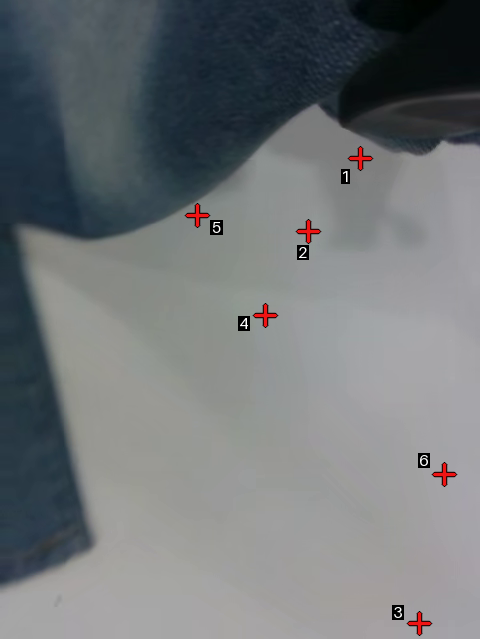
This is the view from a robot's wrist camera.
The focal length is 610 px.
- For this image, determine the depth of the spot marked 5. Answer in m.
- 0.316 m
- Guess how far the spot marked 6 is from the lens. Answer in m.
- 0.356 m
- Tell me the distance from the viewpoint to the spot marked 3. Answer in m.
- 0.392 m
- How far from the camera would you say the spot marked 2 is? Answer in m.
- 0.318 m
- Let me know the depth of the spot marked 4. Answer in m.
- 0.333 m
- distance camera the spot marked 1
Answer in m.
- 0.304 m
